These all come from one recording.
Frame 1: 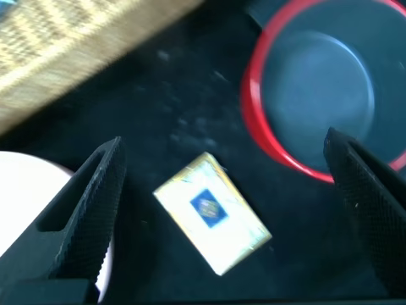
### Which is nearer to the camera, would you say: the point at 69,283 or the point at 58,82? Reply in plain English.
The point at 69,283 is nearer the lens.

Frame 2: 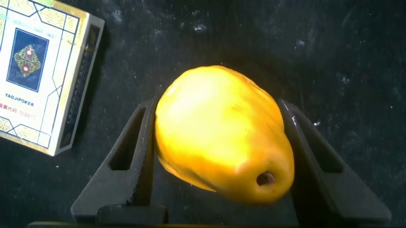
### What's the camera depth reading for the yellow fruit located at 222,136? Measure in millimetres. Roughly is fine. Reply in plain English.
The yellow fruit located at 222,136 sits about 74 mm away.

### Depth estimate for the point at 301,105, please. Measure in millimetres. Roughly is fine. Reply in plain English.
It's roughly 137 mm from the lens.

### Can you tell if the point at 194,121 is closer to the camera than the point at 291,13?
yes

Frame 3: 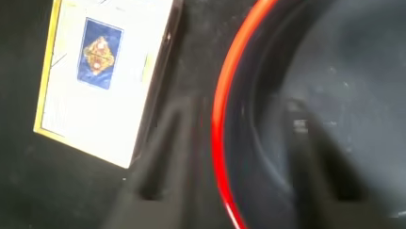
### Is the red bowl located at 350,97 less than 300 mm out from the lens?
yes

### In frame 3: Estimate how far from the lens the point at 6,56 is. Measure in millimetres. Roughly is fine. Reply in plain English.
Around 193 mm.

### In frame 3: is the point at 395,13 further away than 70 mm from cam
yes

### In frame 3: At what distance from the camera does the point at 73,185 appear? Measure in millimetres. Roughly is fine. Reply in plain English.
About 203 mm from the camera.

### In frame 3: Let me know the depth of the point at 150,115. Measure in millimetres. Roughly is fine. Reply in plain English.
It's about 176 mm away.

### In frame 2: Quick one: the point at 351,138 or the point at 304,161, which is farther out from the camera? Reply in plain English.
That's the point at 351,138.

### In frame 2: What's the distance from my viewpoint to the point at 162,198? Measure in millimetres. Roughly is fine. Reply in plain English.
153 mm, roughly.

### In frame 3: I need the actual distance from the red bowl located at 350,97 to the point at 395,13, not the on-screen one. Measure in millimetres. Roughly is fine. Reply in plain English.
44 mm or so.

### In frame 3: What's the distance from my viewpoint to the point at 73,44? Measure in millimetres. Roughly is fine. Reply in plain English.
I'd say 164 mm.

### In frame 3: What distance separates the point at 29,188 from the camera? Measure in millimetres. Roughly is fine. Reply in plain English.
Close to 212 mm.

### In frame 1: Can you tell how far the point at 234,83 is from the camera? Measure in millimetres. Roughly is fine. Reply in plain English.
It's 266 mm away.

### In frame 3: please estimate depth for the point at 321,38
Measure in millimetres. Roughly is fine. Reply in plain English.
151 mm or so.

